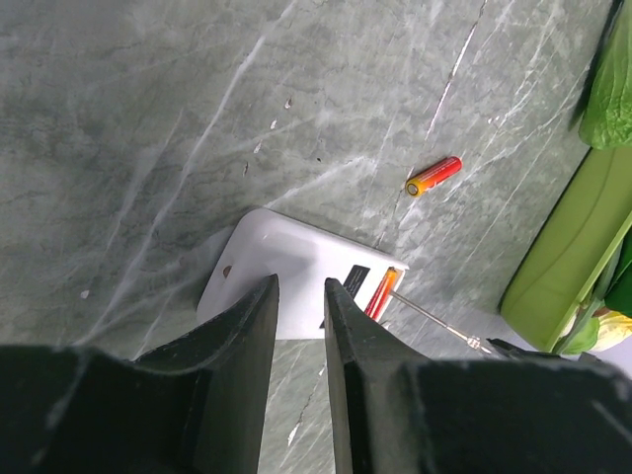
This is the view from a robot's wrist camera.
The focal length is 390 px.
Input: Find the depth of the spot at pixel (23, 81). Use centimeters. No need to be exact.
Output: About 9 cm.
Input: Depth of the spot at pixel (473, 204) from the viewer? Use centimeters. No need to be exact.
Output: I'd say 30 cm.
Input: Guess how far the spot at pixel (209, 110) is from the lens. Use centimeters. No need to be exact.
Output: Somewhere near 12 cm.
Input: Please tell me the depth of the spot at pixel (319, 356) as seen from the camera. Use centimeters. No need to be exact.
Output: I'd say 25 cm.
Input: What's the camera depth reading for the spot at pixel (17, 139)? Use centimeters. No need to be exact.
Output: It's about 9 cm away.
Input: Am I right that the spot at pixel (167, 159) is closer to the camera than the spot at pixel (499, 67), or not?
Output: yep
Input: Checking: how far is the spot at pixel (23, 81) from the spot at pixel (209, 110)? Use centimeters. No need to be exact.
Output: About 5 cm apart.
